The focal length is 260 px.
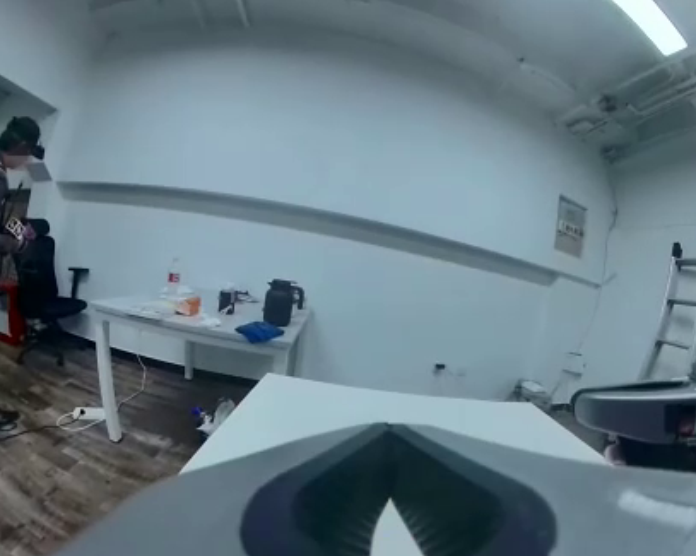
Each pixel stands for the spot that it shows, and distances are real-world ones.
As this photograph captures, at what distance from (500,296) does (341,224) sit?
1.475 meters

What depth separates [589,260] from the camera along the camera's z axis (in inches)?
76.63

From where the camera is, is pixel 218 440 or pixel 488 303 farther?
pixel 488 303

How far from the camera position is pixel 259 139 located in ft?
5.830

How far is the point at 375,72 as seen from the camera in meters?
1.765

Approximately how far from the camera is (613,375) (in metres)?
1.626

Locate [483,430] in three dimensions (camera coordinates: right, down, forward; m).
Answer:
(0.314, 0.364, 0.501)

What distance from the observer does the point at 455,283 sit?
1.968 metres

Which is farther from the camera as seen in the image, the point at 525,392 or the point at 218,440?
the point at 525,392

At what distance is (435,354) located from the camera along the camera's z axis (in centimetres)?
201.9

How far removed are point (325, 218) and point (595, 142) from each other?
292.9 centimetres

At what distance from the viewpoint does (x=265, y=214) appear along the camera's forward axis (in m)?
1.880

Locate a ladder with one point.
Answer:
(688,310)

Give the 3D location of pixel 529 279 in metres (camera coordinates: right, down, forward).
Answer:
(1.622, -0.002, 1.980)

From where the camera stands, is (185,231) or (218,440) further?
(185,231)

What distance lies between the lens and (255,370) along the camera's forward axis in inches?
72.84

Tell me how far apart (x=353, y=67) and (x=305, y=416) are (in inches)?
91.68

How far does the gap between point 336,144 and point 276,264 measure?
3.216 feet
